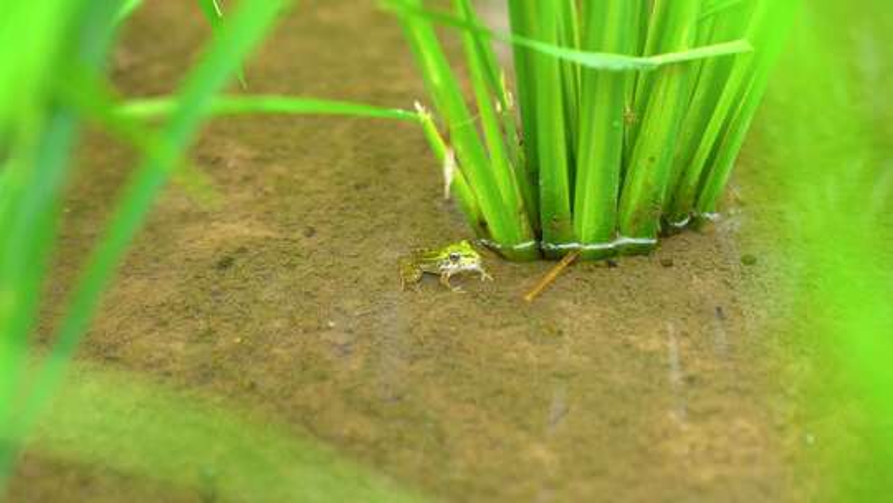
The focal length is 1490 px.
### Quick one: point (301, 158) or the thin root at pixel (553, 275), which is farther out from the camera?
point (301, 158)

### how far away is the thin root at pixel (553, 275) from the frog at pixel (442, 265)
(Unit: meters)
0.033 m

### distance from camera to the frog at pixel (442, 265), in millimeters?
447 mm

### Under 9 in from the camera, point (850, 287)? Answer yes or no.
no

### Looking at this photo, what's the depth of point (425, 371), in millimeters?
414 mm

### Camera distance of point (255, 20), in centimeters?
33.3 cm

